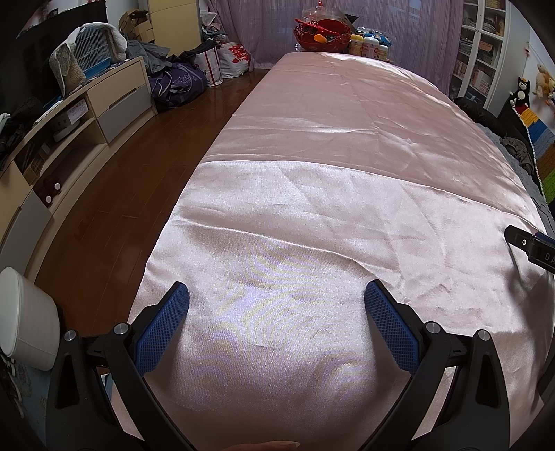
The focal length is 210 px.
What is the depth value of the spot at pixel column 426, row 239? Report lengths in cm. 12.8 centimetres
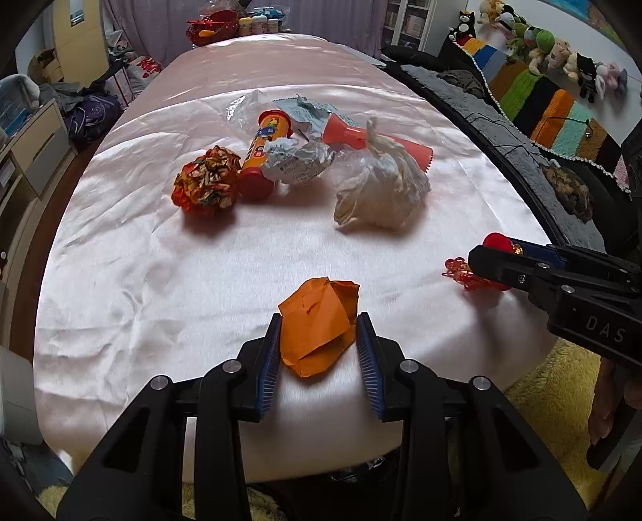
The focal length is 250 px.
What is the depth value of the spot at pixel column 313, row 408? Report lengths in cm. 10.6 centimetres
